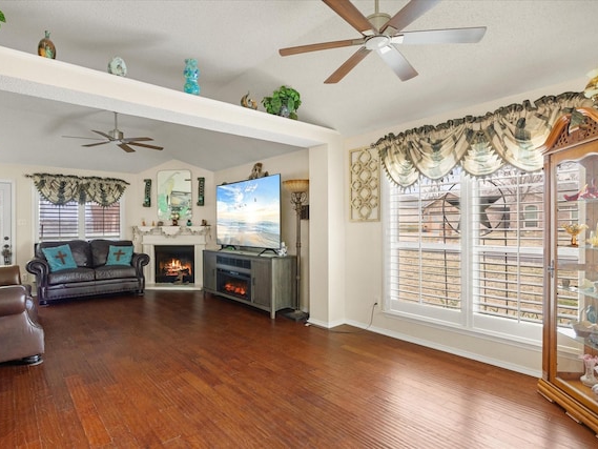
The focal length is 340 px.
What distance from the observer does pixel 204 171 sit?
6.95 m

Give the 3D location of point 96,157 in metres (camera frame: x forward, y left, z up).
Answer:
(6.28, 3.85, 1.28)

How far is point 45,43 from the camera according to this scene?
2.39 m

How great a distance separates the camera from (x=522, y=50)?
261 centimetres

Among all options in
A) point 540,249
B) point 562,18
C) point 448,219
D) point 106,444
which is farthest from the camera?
point 448,219

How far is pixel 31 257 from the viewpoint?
605cm

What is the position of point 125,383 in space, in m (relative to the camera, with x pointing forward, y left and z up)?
(2.73, 1.43, -1.30)

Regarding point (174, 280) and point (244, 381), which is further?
point (174, 280)

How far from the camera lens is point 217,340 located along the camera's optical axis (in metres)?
3.78

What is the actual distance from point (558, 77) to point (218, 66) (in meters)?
3.12

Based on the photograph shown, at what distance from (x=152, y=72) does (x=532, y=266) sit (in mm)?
4223

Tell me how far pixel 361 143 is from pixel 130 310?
4.12 meters

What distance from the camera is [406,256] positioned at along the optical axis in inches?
150

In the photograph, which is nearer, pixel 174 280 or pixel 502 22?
pixel 502 22

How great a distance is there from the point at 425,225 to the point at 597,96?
5.69 feet

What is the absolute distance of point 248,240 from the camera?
5398mm

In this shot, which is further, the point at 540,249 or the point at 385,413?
the point at 540,249

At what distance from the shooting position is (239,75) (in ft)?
12.7

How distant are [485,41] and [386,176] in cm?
162

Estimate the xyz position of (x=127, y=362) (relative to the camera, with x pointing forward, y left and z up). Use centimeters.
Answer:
(314, 162, -130)

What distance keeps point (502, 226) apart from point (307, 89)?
2398mm

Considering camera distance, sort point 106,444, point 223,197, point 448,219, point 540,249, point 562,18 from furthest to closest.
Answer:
point 223,197, point 448,219, point 540,249, point 562,18, point 106,444

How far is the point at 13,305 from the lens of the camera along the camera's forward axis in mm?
2918
